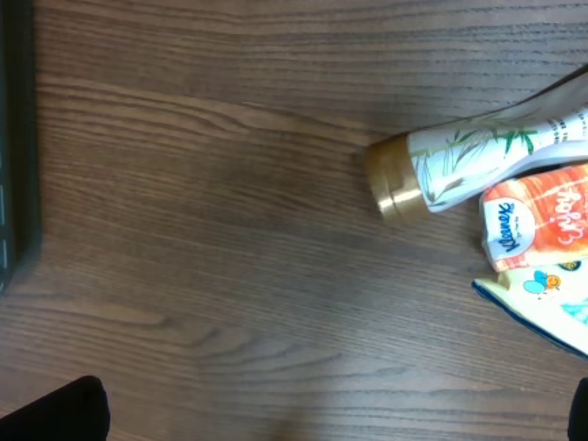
[request] From the wrist camera view, how far is the packet seen at (564, 215) from the fingertips in m? Just the number.
[reply] 0.193
